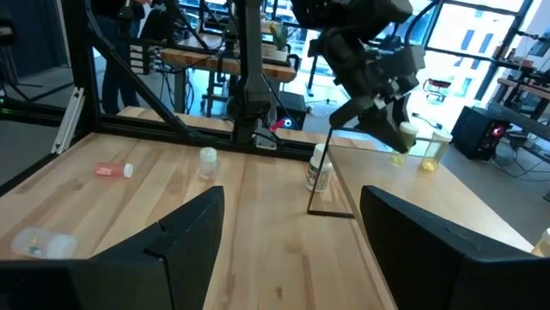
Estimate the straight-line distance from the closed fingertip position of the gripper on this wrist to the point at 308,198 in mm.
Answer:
467

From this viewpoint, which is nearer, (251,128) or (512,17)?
(251,128)

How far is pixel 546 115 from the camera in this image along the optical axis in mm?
3056

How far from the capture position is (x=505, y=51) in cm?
359.2

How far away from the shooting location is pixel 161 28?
1.680 meters

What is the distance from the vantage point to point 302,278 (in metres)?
0.395

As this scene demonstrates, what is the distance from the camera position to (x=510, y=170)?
2812 mm

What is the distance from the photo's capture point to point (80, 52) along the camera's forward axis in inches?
22.35

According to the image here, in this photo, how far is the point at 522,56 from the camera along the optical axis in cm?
331.8

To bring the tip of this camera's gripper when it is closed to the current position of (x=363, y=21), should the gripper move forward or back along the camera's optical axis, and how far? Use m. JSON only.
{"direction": "forward", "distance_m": 0.253}

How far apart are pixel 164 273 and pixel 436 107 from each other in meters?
4.861

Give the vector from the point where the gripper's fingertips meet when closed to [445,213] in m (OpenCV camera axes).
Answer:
(0.201, 0.056, 0.231)

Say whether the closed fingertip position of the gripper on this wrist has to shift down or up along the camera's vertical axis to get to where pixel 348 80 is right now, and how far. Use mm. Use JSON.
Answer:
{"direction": "up", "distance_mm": 120}

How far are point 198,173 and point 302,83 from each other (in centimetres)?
396.4

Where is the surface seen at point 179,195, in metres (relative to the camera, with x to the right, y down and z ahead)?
(-0.172, 0.079, 0.509)

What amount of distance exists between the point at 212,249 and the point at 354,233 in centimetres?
44.8

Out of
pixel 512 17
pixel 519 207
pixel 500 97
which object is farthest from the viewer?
pixel 512 17

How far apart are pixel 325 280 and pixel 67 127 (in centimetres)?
58.7

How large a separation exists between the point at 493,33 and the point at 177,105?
4.971 meters

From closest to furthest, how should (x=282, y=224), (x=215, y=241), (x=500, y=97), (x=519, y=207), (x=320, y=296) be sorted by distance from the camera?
1. (x=215, y=241)
2. (x=320, y=296)
3. (x=282, y=224)
4. (x=519, y=207)
5. (x=500, y=97)

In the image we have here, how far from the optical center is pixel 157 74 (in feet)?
5.697

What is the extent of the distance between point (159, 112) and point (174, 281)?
0.630 m

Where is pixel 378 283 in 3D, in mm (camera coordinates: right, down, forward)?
(154, 192, 406)

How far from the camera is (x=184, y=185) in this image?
538 millimetres

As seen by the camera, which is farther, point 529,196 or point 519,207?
point 529,196

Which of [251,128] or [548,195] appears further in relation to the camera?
[548,195]

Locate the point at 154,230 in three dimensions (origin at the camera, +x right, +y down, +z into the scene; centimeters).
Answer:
(-3.0, 2.0, 7.0)
